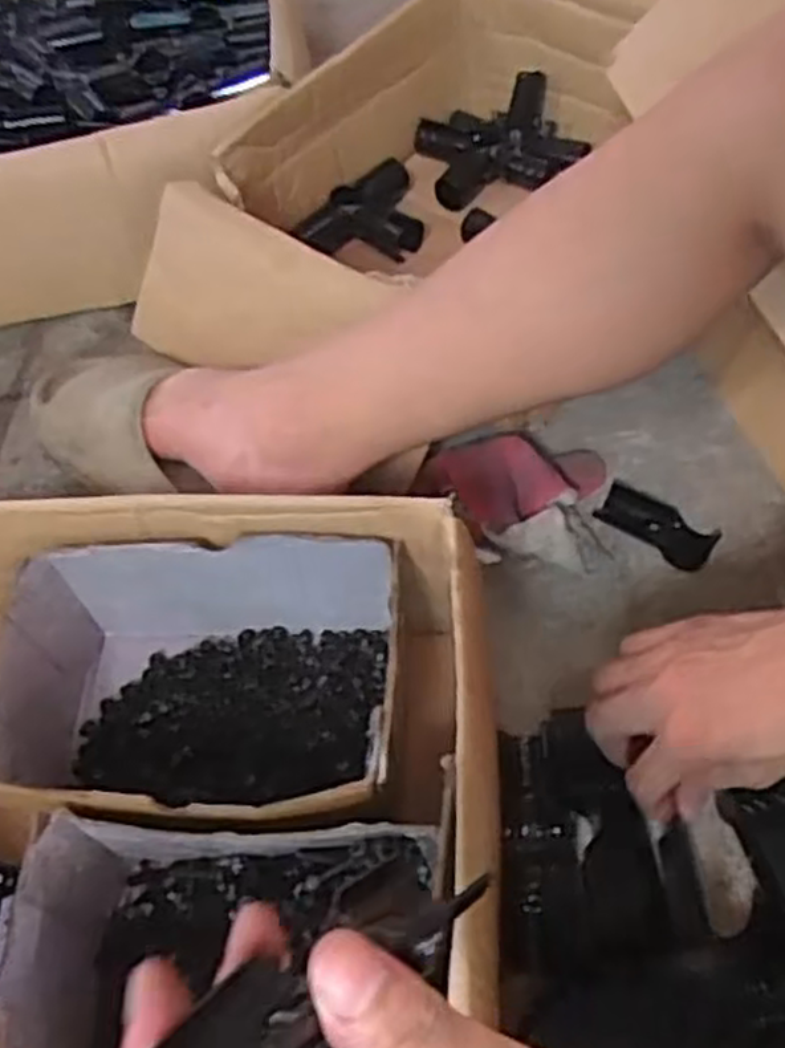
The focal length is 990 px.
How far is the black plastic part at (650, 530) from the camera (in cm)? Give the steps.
Endpoints: (604, 499), (710, 557)
True size: about 8.2 cm
Size in pixels = sqrt((710 - 604)^2 + (557 - 499)^2) = 121 px
Depth = focal length * true size / size in pixels = 990 * 8.2 / 121 = 67.1 cm
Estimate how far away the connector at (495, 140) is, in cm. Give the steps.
Endpoints: (446, 209), (585, 142)
True size: about 13.8 cm
Size in pixels = sqrt((585 - 446)^2 + (209 - 142)^2) = 154 px
Depth = focal length * true size / size in pixels = 990 * 13.8 / 154 = 88.7 cm
